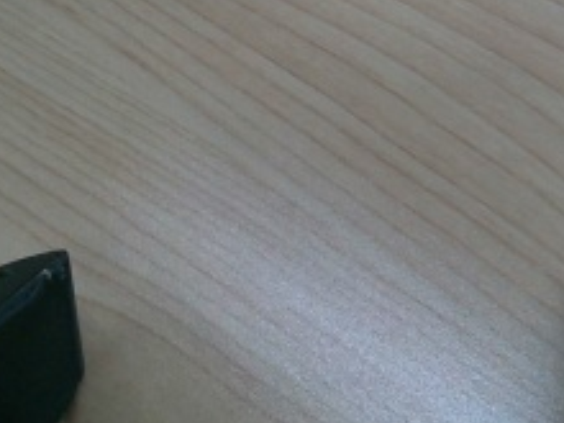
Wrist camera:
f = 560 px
Operator: What is the distance between pixel 24,411 and pixel 221,308, measured point to point?
Options: 81 mm | 20 mm | 10 mm | 40 mm
Robot: 40 mm
Operator: Pixel 275,60 and pixel 449,290: distance?
Options: 34 mm | 128 mm | 66 mm
Robot: 66 mm
Operator: Pixel 132,232 and pixel 275,60: which of them is farther from the lens?
Options: pixel 275,60 | pixel 132,232
Robot: pixel 275,60
